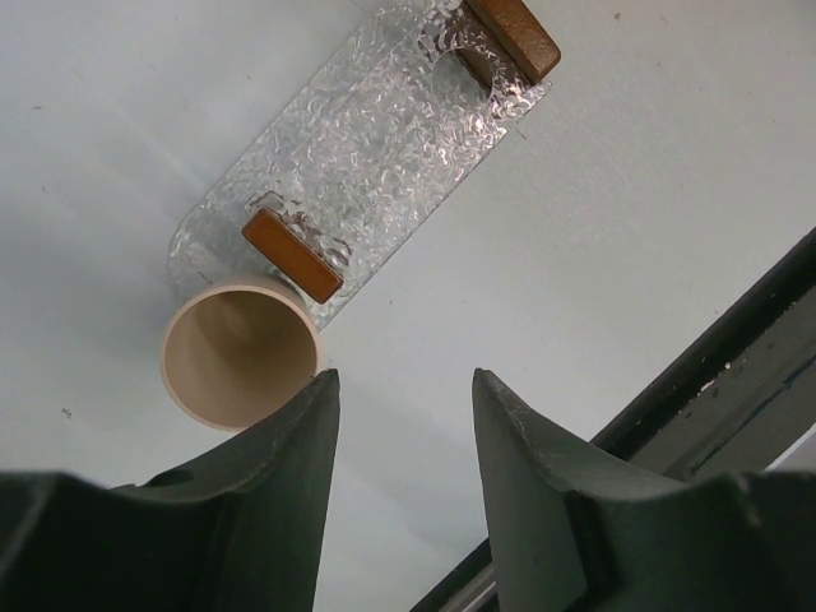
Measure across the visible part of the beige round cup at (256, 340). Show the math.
Actual size ~ 7.9 cm
Opposite edges: (172, 396), (305, 308)
Apparent size = sqrt((305 - 172)**2 + (396 - 308)**2) = 159 px
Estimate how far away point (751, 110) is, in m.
0.381
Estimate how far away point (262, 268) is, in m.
0.344
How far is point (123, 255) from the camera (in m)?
0.326
